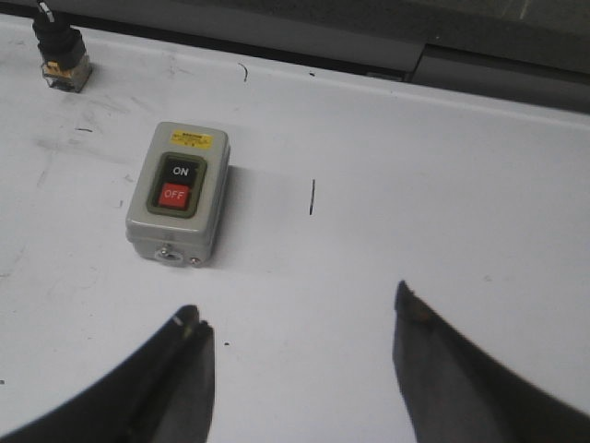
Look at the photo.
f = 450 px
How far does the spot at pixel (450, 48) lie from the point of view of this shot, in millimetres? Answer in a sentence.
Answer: From the lens, the spot at pixel (450, 48) is about 460 mm away.
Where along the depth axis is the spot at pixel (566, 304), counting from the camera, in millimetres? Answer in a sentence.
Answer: The distance between the lens and the spot at pixel (566, 304) is 369 mm.
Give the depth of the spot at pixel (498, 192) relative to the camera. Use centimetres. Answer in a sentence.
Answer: The range from the camera to the spot at pixel (498, 192) is 42.3 cm.
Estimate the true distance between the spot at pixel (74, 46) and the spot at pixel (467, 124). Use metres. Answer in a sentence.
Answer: The segment joining the spot at pixel (74, 46) and the spot at pixel (467, 124) has a length of 0.377 m.
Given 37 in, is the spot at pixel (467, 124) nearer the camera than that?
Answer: yes
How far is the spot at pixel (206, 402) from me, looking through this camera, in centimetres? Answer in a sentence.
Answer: The spot at pixel (206, 402) sits 10.9 cm from the camera.
